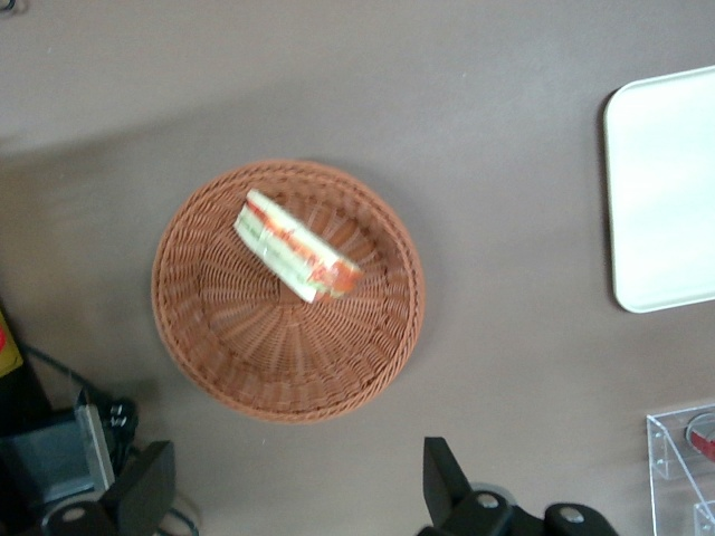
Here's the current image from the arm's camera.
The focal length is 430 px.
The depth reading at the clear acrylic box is 0.565 meters.
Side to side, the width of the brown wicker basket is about 0.285 meters.
